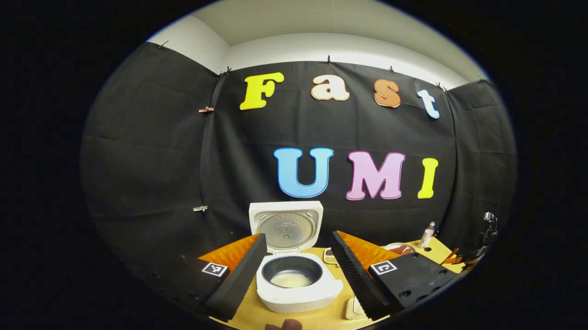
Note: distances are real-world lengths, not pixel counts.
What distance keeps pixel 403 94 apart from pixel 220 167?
54.31 inches

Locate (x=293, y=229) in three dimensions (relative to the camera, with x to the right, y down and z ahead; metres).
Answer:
(-0.002, 0.237, 0.457)

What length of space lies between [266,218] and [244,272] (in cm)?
37.0

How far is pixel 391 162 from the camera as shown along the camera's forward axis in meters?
0.725

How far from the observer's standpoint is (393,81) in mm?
674

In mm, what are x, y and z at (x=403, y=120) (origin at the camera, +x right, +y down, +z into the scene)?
(691, -338, 698)

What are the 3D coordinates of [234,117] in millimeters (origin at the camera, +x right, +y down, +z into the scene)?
(-386, -374, 859)

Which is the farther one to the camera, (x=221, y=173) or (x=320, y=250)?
(x=221, y=173)

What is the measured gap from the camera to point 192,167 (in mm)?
775

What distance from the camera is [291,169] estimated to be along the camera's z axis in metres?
0.817

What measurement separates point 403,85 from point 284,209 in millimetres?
1164

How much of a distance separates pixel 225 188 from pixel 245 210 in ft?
0.687

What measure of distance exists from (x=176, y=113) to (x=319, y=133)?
0.872 m

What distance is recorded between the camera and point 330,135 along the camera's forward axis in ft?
2.555

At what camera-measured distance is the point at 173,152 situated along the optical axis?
63.5 centimetres

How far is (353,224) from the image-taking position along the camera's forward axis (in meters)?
0.759

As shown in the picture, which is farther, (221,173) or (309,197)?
(221,173)

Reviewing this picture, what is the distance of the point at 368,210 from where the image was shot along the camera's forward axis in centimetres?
74.7

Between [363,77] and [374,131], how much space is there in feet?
1.440

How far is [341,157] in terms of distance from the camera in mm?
774

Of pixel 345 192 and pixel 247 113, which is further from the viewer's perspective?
pixel 247 113
